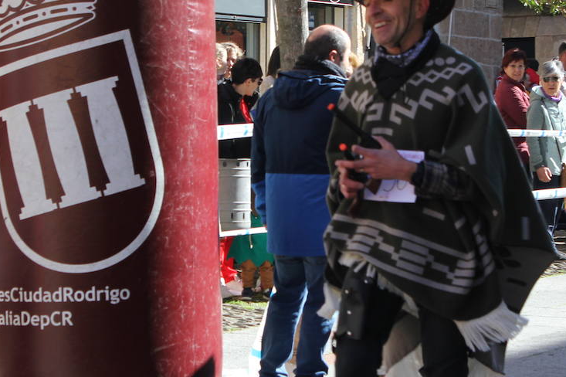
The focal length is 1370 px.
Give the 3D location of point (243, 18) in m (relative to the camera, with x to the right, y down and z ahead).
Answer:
(-0.58, -2.51, 20.24)

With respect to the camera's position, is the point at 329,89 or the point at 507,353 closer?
the point at 329,89

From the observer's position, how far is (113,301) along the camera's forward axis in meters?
5.69

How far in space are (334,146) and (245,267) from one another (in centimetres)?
592

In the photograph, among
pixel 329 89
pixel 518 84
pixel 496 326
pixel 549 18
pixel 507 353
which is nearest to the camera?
pixel 496 326

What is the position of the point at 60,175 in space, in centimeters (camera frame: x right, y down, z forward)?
(-92, -5, 566)

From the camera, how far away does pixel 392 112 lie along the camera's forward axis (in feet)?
14.8

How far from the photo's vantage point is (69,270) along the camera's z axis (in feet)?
18.6

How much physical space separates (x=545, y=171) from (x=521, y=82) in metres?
1.15

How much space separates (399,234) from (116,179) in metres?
1.65

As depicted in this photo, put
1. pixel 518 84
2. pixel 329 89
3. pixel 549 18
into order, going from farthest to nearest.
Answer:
pixel 549 18, pixel 518 84, pixel 329 89

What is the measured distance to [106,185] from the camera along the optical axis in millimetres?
5659

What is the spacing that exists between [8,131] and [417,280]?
7.07 feet

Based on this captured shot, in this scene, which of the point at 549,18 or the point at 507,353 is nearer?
the point at 507,353

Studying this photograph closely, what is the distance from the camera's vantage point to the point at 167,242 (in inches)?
229

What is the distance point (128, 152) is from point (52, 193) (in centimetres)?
35

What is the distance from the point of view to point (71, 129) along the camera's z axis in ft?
18.5

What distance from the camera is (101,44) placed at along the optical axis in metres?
5.64

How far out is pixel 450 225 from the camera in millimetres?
4385

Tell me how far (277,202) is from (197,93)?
3.18ft

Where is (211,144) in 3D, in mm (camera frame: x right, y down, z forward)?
(-317, -195, 6113)

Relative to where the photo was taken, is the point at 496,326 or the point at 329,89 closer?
the point at 496,326

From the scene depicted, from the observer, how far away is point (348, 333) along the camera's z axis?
14.8ft
